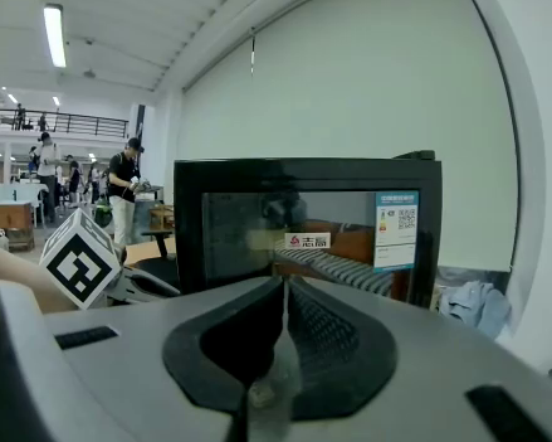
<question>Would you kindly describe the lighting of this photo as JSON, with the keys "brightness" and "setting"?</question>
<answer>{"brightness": "bright", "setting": "indoor"}</answer>
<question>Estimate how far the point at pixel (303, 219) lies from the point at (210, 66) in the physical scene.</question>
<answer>Approximately 2639 millimeters.</answer>
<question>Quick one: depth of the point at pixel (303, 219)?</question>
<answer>Approximately 242 millimeters.</answer>
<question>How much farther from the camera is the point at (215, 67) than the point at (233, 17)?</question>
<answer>Approximately 637 millimeters.</answer>
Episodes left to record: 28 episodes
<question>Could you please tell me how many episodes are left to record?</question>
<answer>There are 28 episodes left to record.</answer>
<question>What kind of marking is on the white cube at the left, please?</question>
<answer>A black-and-white square fiducial marker</answer>
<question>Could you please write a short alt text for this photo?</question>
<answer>A gripper faces a black appliance with a glossy front in a large, bright room with people in the background.</answer>
